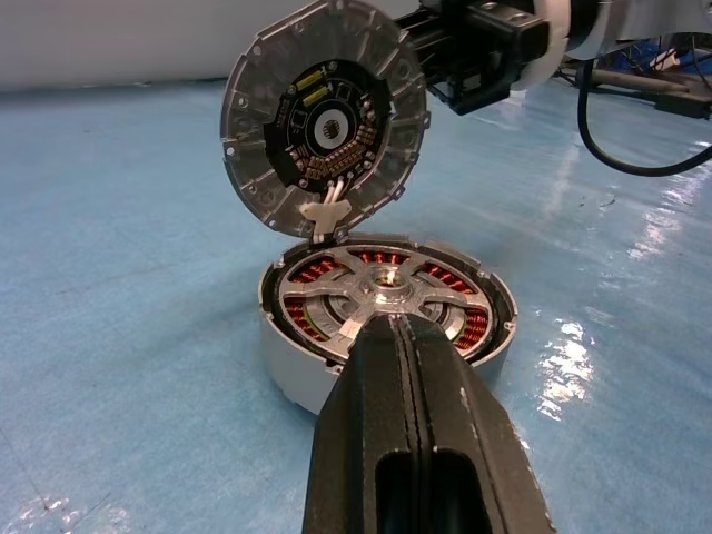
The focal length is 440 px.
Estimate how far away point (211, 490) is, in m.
0.130
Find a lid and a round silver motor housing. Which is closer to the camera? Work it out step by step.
Lid: pixel (325, 121), depth ≈ 16.7 cm
Round silver motor housing: pixel (305, 367), depth ≈ 12.7 cm
Compare the depths: 12.7 < 16.7
Closer: round silver motor housing
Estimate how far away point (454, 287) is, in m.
0.172
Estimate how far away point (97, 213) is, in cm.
26.3
